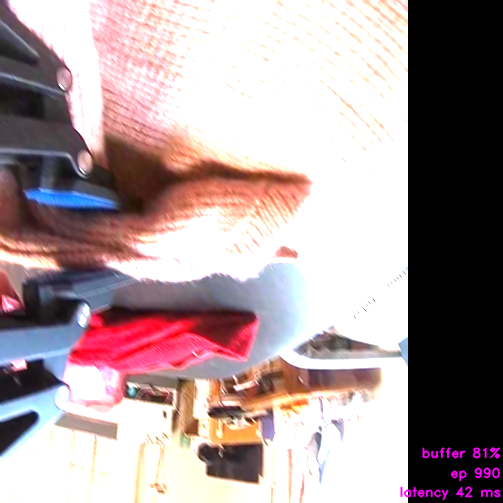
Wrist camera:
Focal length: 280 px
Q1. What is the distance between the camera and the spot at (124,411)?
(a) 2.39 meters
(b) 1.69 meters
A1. a

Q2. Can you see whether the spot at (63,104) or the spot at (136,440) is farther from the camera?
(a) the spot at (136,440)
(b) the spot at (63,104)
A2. a

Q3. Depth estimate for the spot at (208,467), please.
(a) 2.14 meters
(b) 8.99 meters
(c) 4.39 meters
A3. a

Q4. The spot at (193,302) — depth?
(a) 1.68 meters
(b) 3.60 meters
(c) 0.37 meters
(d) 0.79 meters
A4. c

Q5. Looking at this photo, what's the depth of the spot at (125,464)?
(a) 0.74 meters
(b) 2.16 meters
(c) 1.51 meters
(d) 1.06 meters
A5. b

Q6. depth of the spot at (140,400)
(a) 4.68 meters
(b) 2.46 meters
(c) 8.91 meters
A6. b

